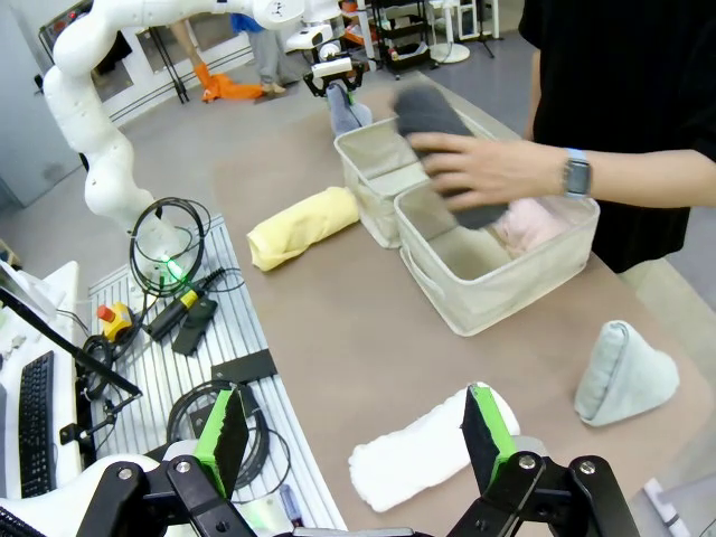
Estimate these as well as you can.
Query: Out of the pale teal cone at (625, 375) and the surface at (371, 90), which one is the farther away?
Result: The surface at (371, 90).
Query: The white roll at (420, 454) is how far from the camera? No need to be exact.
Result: 467 mm.
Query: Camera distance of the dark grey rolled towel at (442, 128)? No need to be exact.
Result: 463 mm.
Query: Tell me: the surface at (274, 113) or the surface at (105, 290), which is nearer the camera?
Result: The surface at (105, 290).
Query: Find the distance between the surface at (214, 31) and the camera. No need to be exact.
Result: 3250 mm.
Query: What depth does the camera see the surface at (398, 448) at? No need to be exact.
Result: 479 mm.
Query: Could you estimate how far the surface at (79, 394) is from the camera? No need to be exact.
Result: 833 mm.
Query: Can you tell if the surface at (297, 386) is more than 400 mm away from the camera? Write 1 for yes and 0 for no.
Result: 1
